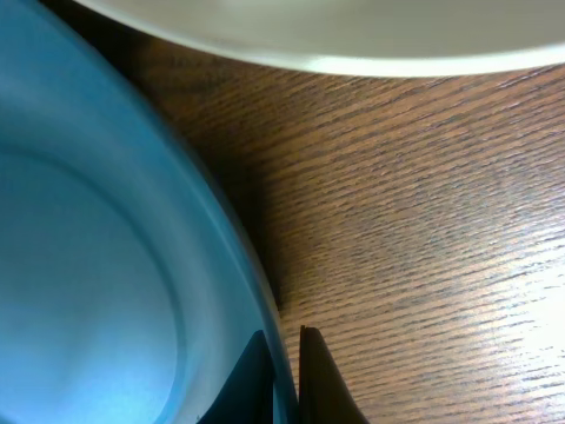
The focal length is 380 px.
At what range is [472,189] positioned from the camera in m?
0.098

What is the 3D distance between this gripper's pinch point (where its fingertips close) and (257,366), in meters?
0.021

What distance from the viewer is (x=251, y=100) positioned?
0.332 ft

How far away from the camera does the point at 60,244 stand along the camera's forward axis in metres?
0.119

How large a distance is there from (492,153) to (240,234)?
0.224 feet

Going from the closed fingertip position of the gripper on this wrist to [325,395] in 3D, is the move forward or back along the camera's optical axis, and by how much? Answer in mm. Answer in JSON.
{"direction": "back", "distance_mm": 31}

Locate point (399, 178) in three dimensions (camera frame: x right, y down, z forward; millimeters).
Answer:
(31, -9, 100)

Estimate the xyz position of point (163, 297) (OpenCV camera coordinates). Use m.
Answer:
(-0.037, 0.026, 0.117)

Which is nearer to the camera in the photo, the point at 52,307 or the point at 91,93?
the point at 91,93

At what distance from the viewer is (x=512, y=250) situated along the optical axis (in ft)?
0.326

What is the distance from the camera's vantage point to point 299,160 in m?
0.103

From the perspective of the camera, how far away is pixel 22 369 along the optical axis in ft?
0.436

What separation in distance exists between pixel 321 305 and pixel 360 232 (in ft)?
0.080

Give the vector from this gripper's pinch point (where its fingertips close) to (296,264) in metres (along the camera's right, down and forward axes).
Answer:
(0.005, -0.020, 0.015)

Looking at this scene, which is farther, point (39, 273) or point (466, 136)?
point (39, 273)

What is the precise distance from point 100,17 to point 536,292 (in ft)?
0.454

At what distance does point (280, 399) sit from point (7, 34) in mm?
119

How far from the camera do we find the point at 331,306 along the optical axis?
11.1 centimetres

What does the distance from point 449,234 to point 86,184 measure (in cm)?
10.4

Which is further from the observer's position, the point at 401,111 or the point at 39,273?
the point at 39,273

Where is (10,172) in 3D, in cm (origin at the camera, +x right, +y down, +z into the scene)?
(-8.5, -1.2, 11.7)

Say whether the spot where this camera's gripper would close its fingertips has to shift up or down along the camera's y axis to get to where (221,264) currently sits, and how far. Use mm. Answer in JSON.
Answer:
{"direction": "up", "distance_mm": 20}

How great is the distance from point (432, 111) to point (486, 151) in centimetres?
1.7

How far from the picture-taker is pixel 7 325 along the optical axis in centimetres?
13.0

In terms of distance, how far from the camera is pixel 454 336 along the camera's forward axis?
107 millimetres
